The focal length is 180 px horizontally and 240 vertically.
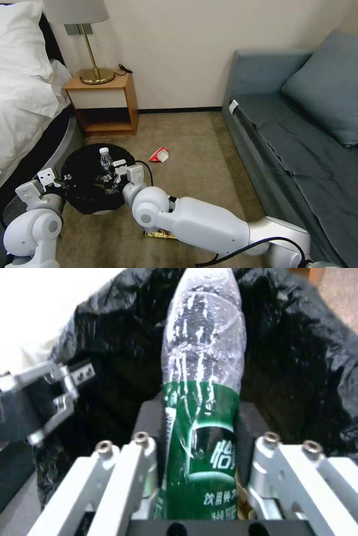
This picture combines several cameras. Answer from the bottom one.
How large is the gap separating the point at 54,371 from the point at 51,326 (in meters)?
0.33

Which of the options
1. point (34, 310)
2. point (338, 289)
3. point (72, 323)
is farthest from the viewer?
point (338, 289)

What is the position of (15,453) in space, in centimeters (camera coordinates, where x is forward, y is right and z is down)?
(44.7, -40.6, 9.3)

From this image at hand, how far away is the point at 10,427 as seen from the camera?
12.6 cm

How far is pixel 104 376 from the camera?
0.22 metres

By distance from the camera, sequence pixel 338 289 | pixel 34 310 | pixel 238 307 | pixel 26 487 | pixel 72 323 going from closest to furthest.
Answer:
pixel 238 307 → pixel 72 323 → pixel 34 310 → pixel 26 487 → pixel 338 289

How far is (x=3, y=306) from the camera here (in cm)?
35.3

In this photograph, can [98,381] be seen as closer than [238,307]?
No

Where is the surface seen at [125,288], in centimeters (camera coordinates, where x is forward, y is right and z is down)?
(19.6, -5.9, -9.5)

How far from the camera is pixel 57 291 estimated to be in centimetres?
41.2

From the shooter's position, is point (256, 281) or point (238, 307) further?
point (256, 281)

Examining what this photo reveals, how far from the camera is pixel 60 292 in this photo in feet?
1.37

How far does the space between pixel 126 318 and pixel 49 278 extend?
33.1cm

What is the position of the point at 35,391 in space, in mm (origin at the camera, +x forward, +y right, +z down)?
(137, -110, -7)

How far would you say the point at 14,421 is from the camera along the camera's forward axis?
12.5cm

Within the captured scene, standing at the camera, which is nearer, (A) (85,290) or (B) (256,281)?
(B) (256,281)

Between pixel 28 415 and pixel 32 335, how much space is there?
35.1 cm

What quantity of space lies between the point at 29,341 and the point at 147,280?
342 millimetres

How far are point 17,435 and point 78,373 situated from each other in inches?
2.81

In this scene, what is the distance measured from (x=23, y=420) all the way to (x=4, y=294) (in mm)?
365

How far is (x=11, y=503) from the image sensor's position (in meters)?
0.48

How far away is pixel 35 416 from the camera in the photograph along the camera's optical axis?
0.13 metres

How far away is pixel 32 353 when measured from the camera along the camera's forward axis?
15.39 inches
